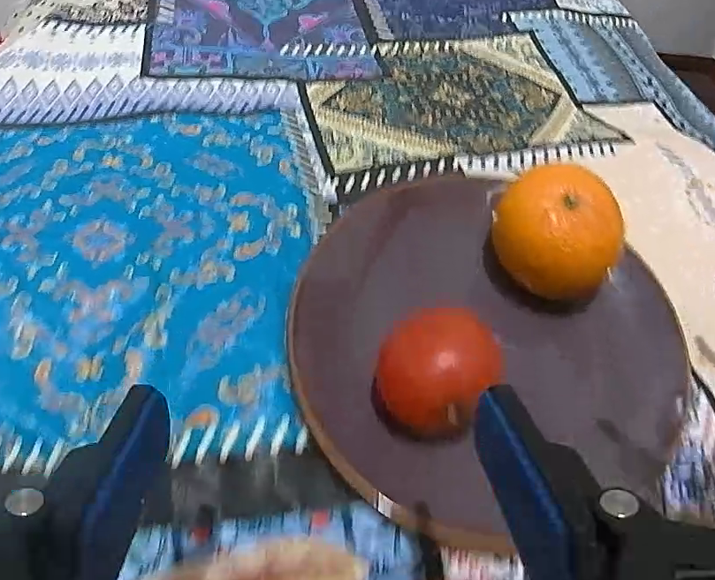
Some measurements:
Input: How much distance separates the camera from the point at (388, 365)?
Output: 20.6 centimeters
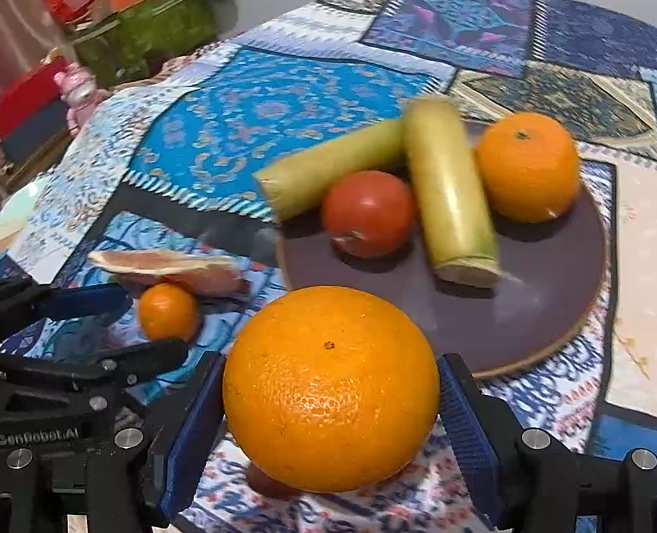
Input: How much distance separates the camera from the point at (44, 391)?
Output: 11.6 centimeters
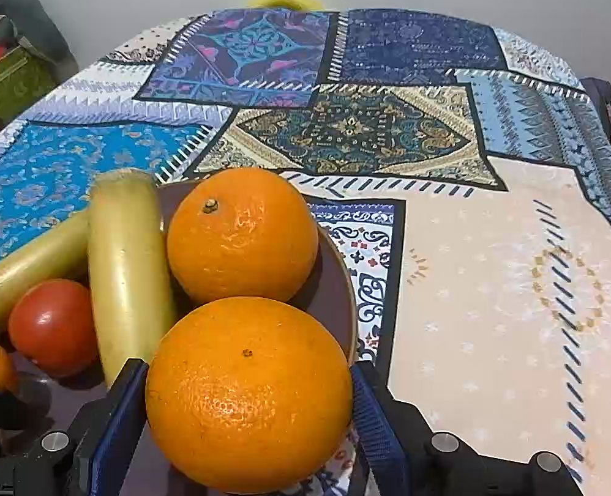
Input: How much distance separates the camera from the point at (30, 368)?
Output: 16.0 centimeters
